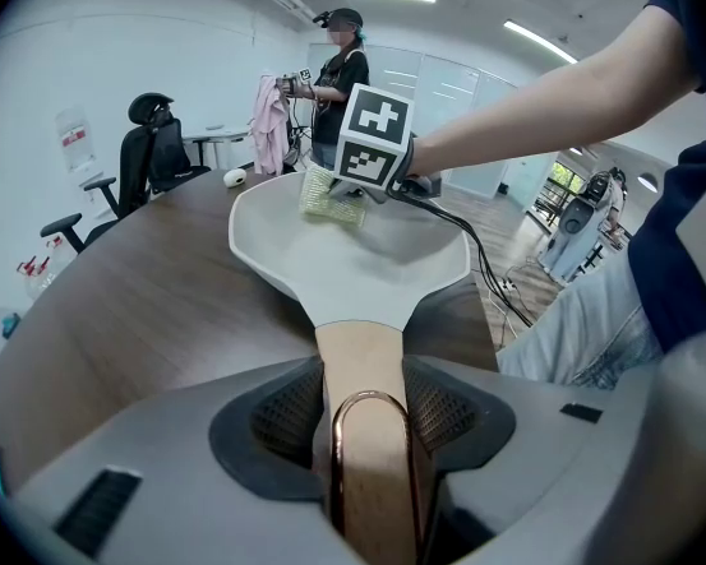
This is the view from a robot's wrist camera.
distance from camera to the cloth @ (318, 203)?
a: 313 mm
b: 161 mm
a
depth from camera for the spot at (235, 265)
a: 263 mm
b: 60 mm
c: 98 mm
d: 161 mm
a
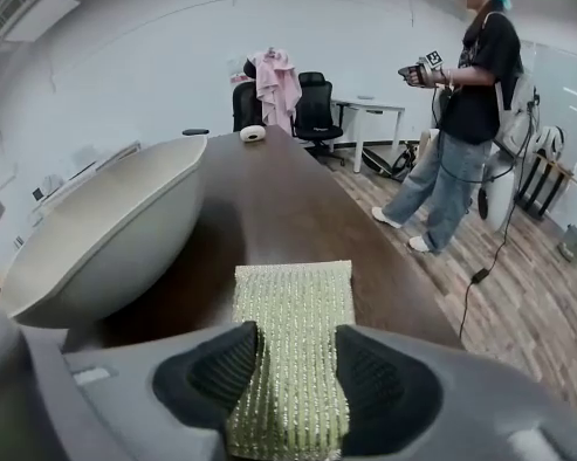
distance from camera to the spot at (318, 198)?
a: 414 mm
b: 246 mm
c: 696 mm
b
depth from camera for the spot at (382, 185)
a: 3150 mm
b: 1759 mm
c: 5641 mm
b
